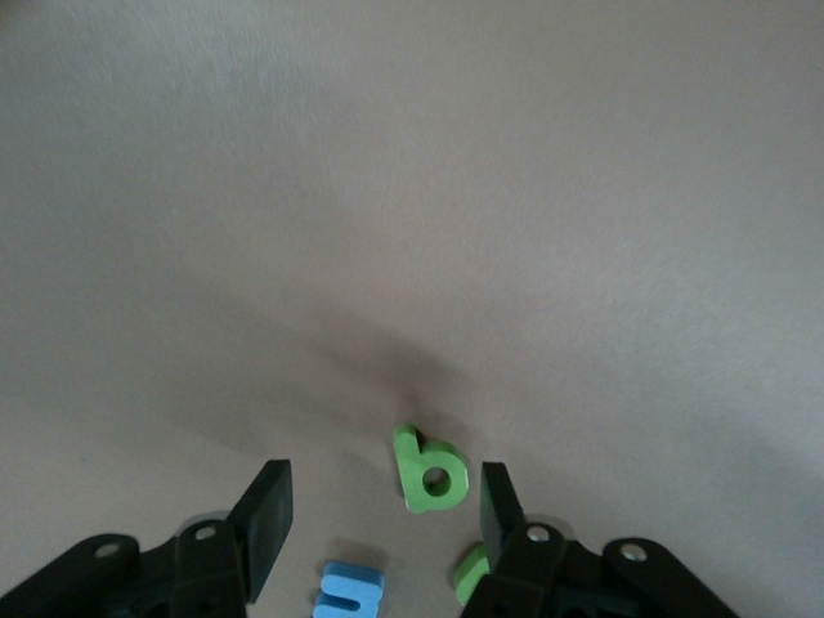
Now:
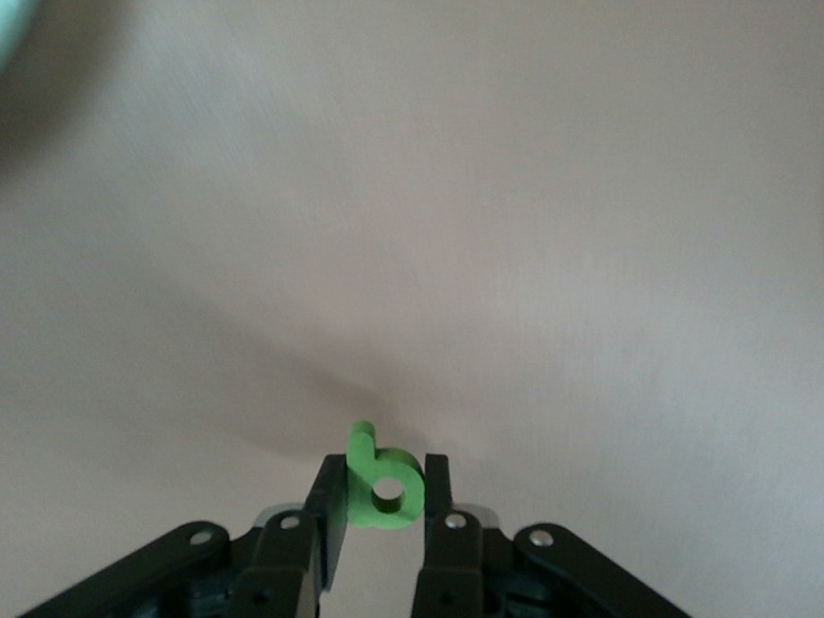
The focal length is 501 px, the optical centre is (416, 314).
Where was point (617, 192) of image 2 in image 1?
[661, 32]
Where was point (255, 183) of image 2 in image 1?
[256, 30]
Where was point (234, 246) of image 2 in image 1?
[237, 103]
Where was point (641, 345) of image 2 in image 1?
[684, 212]
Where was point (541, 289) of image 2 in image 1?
[573, 147]
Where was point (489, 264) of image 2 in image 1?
[515, 120]
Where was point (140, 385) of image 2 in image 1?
[144, 260]
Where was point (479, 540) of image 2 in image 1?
on the gripper
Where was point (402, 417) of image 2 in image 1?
[421, 293]
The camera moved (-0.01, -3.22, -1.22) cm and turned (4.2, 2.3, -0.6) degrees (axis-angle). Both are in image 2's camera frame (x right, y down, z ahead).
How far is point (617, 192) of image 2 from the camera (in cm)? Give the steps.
In image 1: (661, 32)
Lens distortion: small
With the camera's turn undone = (661, 32) rotated by (-4.2, -2.3, 0.6) degrees = (631, 85)
Shift in y = 85 − 192 = -107 px
Pixels from centre = 85 − 314 = -229 px
Depth = (focal length × move down − pixels from centre × move ahead) / shift = (501 × (-3.22) − (-229) × (-1.22)) / (-107) = (-1613.22 − 279.38) / (-107) = -1892.6 / (-107) = 17.7 cm
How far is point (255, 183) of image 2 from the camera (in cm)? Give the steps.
In image 1: (256, 30)
Lens distortion: small
With the camera's turn undone = (256, 30) rotated by (-4.2, -2.3, 0.6) degrees = (243, 72)
Shift in y = 72 − 183 = -111 px
Pixels from centre = 72 − 314 = -242 px
Depth = (focal length × move down − pixels from centre × move ahead) / shift = (501 × (-3.22) − (-242) × (-1.22)) / (-111) = (-1613.22 − 295.24) / (-111) = -1908.46 / (-111) = 17.2 cm
